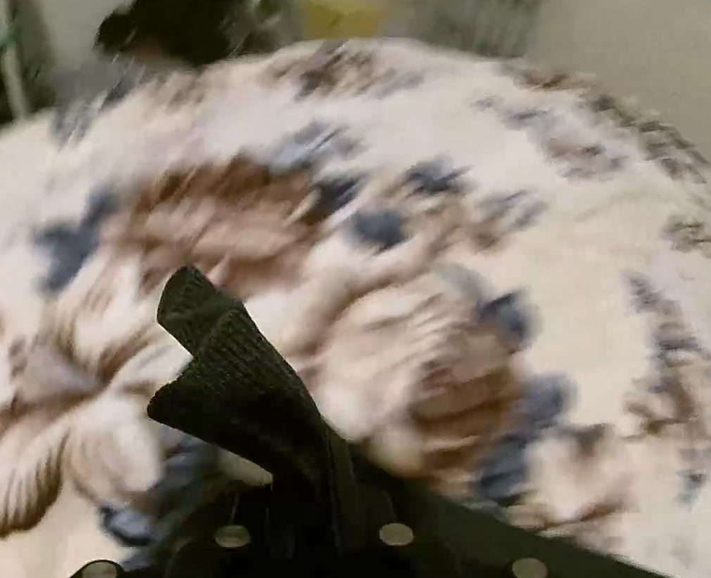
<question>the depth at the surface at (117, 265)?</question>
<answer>In camera coordinates, the surface at (117, 265) has a depth of 220mm.</answer>
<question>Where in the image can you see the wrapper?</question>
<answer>I can't find the wrapper in this picture.</answer>
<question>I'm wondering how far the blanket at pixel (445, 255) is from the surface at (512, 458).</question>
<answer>In the real scene, the surface at (512, 458) and the blanket at pixel (445, 255) are separated by 142mm, point to point.</answer>
